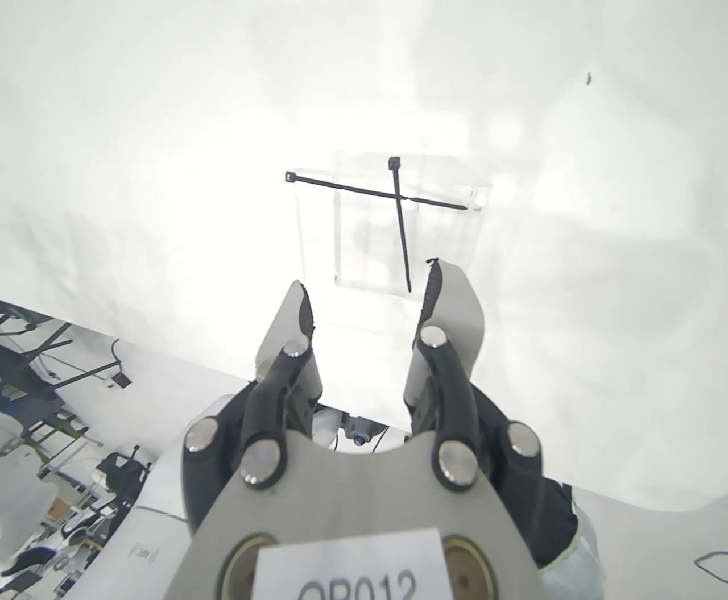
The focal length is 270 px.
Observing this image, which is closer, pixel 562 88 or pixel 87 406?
pixel 562 88

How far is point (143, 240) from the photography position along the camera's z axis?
0.241 m

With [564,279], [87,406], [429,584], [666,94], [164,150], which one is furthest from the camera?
[87,406]

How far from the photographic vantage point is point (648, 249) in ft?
0.440

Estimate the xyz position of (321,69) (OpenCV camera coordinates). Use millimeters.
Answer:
(-25, -116, 135)

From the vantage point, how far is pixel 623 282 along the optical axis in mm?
144

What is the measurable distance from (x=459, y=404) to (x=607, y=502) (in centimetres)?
205.0

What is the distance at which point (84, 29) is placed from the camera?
0.159 metres

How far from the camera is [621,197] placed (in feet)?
0.416

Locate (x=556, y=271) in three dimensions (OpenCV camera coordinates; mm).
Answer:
(112, -9, 152)

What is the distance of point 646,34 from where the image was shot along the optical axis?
0.098 m

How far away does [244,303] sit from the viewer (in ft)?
0.793

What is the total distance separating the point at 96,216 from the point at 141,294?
8.7 cm

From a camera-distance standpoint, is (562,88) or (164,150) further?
(164,150)

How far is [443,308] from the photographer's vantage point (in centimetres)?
9.5

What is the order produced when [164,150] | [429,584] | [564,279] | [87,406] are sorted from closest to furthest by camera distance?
[429,584], [564,279], [164,150], [87,406]

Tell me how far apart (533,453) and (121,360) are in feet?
9.577

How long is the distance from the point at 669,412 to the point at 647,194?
6.21 inches

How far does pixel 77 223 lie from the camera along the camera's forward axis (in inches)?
10.13

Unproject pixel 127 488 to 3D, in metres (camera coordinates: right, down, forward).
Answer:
(-2.786, 2.330, 2.874)

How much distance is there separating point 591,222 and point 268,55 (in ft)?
0.642

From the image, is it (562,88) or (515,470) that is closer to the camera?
(515,470)

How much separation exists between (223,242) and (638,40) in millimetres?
262
